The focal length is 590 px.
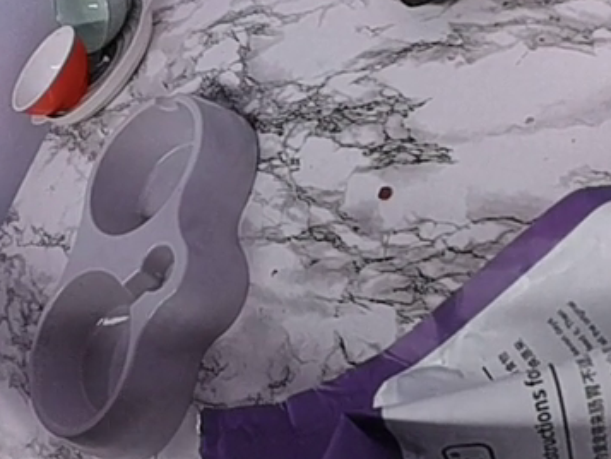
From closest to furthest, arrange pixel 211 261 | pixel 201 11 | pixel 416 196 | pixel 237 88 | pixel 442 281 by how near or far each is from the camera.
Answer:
1. pixel 442 281
2. pixel 416 196
3. pixel 211 261
4. pixel 237 88
5. pixel 201 11

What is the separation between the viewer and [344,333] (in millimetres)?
362

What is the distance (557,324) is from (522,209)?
22.0 cm

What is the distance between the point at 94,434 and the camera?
0.380 meters

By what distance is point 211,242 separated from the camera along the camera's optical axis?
1.368 feet

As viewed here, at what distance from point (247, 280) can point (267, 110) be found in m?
0.150

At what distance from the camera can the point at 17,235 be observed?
2.112ft

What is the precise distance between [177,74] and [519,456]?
559 millimetres

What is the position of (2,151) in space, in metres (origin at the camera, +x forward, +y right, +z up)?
(0.706, -0.400, 0.100)

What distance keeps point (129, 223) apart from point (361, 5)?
0.893ft

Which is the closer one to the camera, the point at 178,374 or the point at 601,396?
the point at 601,396

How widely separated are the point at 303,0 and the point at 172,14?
0.669 feet

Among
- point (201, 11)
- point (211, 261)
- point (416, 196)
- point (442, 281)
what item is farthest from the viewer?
point (201, 11)

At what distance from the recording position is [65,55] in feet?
2.014

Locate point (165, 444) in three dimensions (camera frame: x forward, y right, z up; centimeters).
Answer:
(40.2, -10.4, -15.4)

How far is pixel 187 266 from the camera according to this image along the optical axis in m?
0.389

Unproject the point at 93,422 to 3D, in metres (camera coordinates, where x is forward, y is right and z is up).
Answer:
(0.377, -0.149, -0.131)

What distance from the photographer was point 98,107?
63.6 cm

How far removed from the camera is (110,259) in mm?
436

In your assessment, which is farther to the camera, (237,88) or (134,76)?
(134,76)

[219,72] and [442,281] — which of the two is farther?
[219,72]

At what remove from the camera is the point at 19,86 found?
0.668 metres

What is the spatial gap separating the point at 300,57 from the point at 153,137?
0.487 feet
